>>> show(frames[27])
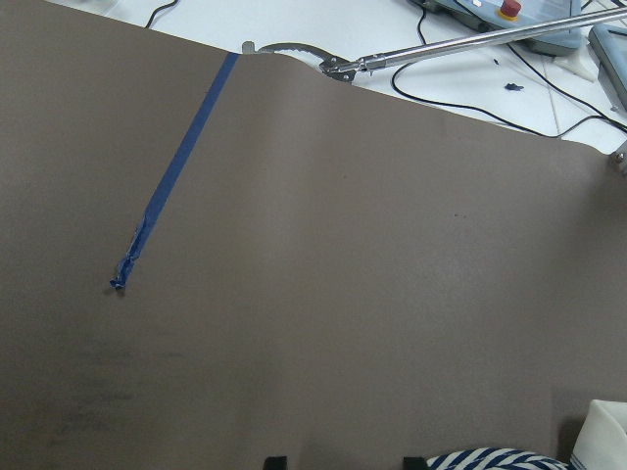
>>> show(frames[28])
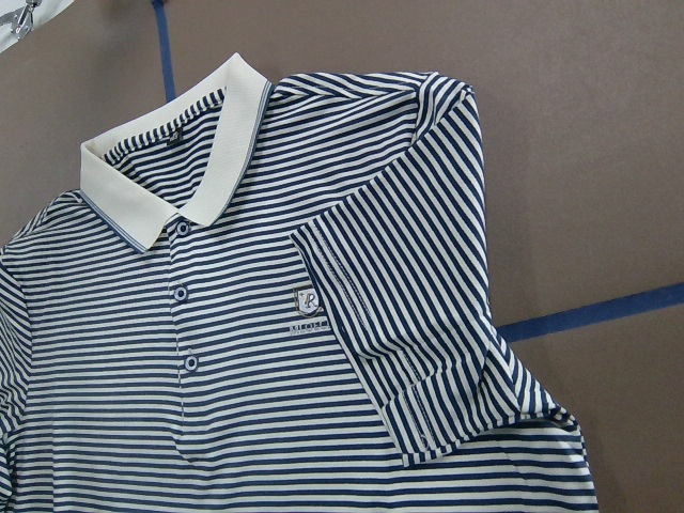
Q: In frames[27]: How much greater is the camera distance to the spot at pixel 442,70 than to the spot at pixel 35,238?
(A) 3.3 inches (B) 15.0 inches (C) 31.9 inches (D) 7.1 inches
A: B
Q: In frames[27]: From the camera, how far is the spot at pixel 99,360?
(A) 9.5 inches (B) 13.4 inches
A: A
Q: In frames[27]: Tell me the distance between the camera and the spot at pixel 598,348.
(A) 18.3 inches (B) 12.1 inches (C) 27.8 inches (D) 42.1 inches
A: B
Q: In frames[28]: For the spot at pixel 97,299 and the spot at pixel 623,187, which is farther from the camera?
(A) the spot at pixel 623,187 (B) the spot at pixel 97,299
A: B
